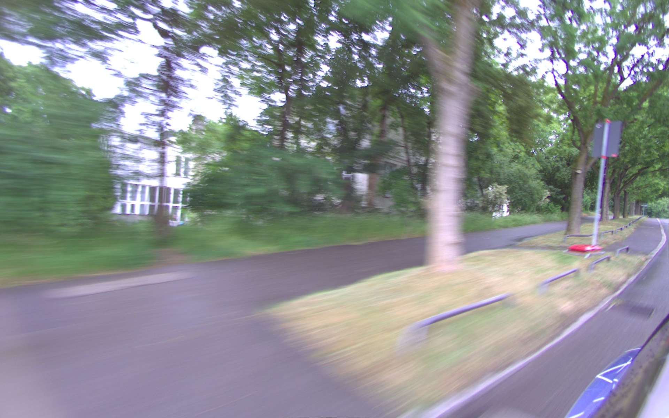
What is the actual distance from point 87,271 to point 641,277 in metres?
10.7

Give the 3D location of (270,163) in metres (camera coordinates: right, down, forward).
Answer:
(-1.50, -1.01, 8.80)

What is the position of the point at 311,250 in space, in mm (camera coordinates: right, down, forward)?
(-450, 1066, 8328)

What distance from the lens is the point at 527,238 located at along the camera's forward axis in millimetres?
13910

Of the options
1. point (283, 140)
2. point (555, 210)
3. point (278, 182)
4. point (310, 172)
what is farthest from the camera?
point (555, 210)

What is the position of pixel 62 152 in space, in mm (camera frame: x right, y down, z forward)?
(-4387, -830, 5675)

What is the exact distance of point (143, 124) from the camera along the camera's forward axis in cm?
1079

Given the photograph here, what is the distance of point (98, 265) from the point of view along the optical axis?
571 cm

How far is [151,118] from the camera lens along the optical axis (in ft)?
34.0

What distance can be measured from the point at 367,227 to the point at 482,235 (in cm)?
545

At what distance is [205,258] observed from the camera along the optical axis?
6.92 metres

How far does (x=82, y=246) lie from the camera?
585 centimetres

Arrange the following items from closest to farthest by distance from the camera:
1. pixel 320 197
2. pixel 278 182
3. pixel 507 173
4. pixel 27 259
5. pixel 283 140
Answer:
pixel 27 259, pixel 278 182, pixel 320 197, pixel 283 140, pixel 507 173

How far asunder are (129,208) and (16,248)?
2.04 metres

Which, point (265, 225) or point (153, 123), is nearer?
point (265, 225)

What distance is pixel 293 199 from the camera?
1106cm

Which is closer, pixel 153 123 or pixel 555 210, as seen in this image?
pixel 153 123

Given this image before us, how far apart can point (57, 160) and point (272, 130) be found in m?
12.1

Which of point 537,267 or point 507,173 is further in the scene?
point 507,173

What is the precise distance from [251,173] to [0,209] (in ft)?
17.7

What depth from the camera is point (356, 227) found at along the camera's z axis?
35.0 feet

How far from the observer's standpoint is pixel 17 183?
5165mm

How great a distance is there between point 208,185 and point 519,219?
19.5 meters
